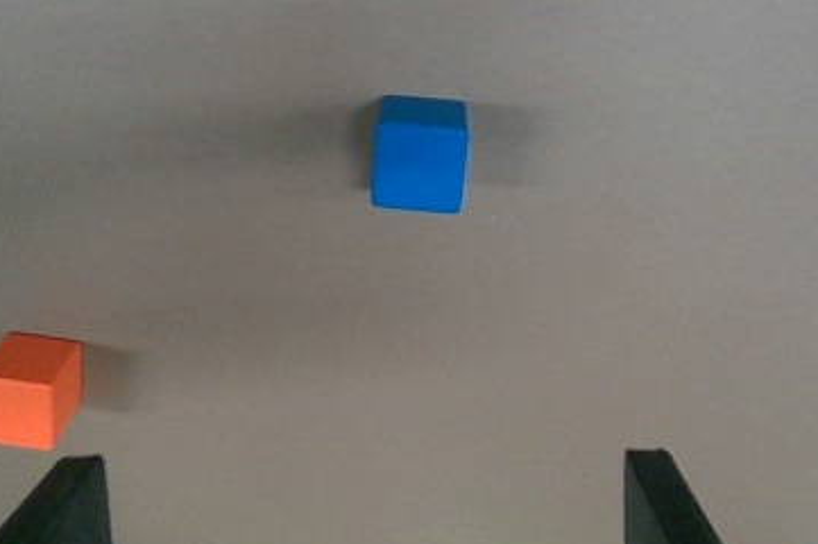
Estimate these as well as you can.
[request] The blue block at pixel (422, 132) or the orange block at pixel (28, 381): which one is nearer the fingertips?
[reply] blue block
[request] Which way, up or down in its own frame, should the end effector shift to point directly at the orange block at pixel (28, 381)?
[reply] down
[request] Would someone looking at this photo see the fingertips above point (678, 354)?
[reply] no
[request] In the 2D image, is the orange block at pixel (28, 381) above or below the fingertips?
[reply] above
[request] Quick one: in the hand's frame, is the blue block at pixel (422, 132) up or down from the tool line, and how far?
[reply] up 3.1 cm
